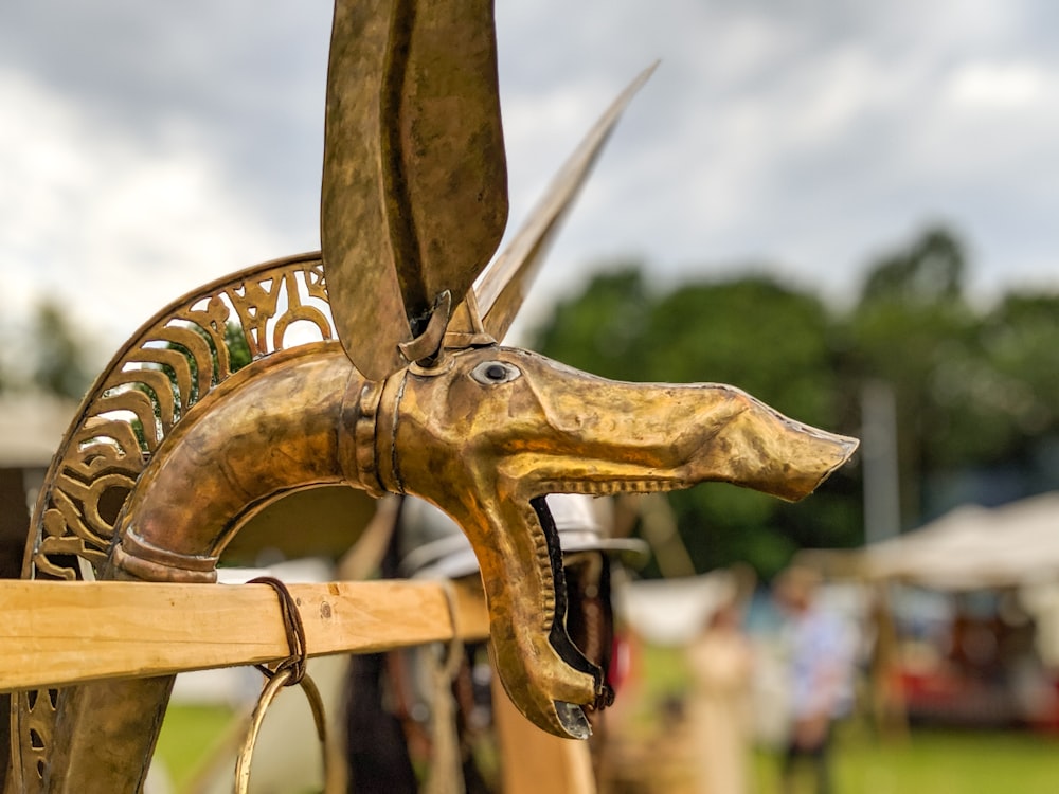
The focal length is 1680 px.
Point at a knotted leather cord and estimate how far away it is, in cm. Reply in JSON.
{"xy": [289, 630], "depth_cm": 92.0}
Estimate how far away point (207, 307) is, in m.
0.97
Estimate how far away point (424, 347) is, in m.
0.86
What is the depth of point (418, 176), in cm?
83.9
